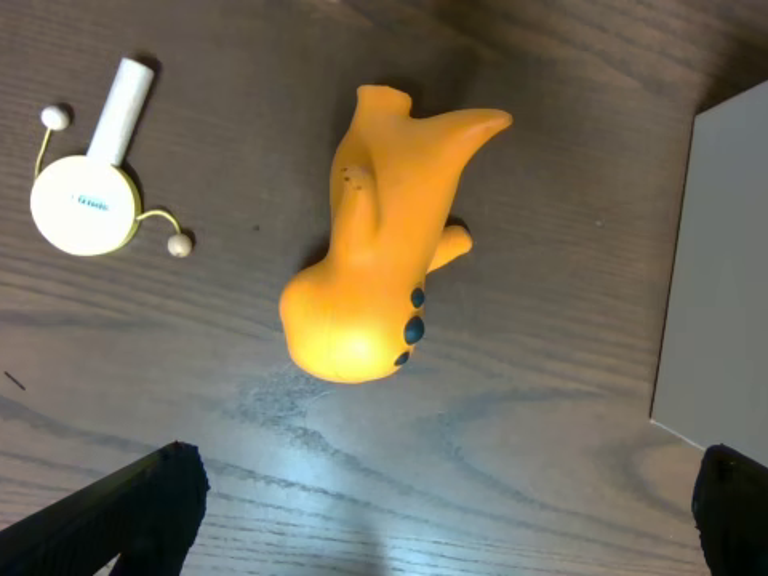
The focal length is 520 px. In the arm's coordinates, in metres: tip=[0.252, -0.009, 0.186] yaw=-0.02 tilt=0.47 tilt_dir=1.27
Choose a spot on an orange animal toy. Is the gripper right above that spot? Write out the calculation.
Orange animal toy: at (351, 311)
Spot straight below the gripper: (396, 361)
Offset right in the image ≈ -0.020 m
Offset up in the image ≈ 0.024 m
Image right, in the arm's axes = (cos(yaw), sin(yaw)) = (cos(-0.02), sin(-0.02)) = (1.000, -0.020)
Image up, in the arm's axes = (-sin(yaw), cos(yaw)) = (0.020, 1.000)
Move = offset right × image right + offset up × image up = -0.020 × (1.000, -0.020) + 0.024 × (0.020, 1.000) = (-0.020, 0.024) m
Goal = tip + move = (0.252, -0.009) + (-0.020, 0.024) = (0.232, 0.015) m
Distance to move = √((-0.020)² + 0.024²) = 0.031 m
Lined up (within 0.02 m)? 0.031 ≥ 0.02, so no
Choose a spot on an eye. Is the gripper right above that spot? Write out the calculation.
Eye: at (415, 327)
Spot straight below the gripper: (396, 361)
Offset right in the image ≈ 0.009 m
Offset up in the image ≈ 0.016 m
Image right, in the arm's axes = (cos(yaw), sin(yaw)) = (cos(-0.02), sin(-0.02)) = (1.000, -0.020)
Image up, in the arm's axes = (-sin(yaw), cos(yaw)) = (0.020, 1.000)
Move = offset right × image right + offset up × image up = 0.009 × (1.000, -0.020) + 0.016 × (0.020, 1.000) = (0.009, 0.016) m
Goal = tip + move = (0.252, -0.009) + (0.009, 0.016) = (0.261, 0.007) m
Distance to move = √(0.009² + 0.016²) = 0.018 m
Lined up (within 0.02 m)? 0.018 < 0.02, so yes
